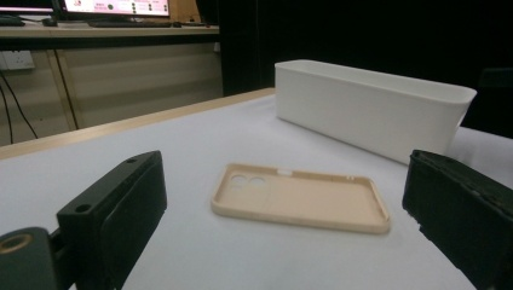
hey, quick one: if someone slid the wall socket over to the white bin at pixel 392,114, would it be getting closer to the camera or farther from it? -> closer
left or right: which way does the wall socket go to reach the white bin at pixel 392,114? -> right
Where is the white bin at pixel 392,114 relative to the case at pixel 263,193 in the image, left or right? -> right
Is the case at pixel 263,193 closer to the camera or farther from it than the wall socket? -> closer
